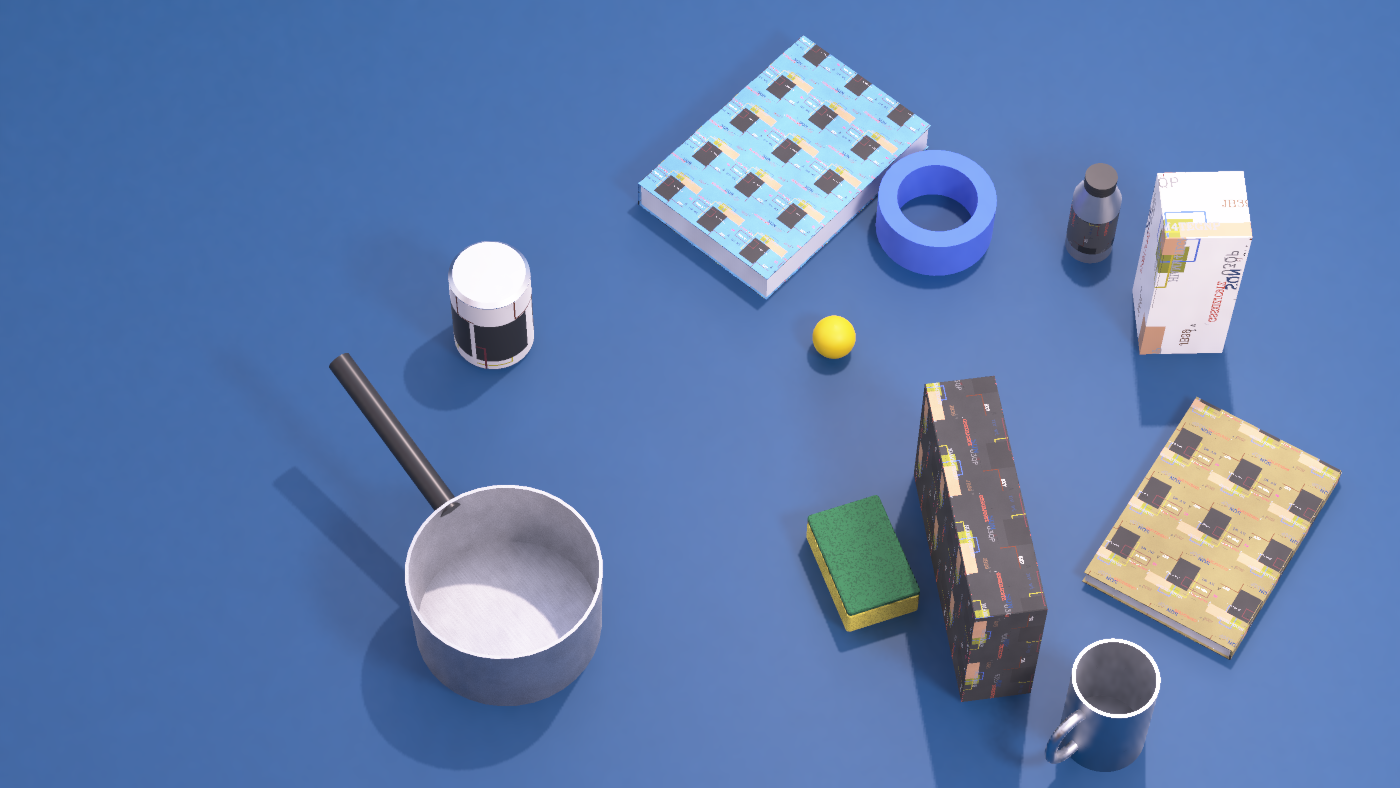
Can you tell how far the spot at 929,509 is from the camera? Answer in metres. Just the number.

2.95

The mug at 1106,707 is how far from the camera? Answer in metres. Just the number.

2.89

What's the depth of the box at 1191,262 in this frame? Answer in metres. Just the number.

2.96

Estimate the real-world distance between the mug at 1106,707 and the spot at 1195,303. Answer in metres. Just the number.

0.39

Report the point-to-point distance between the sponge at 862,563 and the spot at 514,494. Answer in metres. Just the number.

0.31

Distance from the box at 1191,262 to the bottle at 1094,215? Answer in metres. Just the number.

0.15

